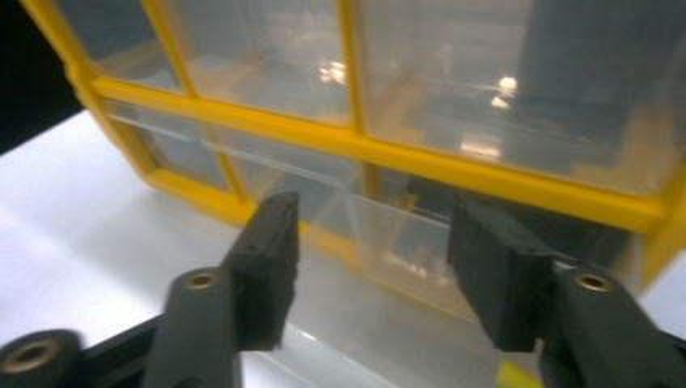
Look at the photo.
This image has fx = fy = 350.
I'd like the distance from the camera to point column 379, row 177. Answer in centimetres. I'd say 18.0 centimetres.
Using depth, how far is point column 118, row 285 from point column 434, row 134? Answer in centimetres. Best guess: 27.0 centimetres.
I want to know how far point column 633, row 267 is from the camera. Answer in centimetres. Estimated at 12.6 centimetres.
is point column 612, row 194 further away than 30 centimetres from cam No
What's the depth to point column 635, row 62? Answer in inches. 4.0 inches.
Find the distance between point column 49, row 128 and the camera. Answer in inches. Somewhere near 19.5 inches.
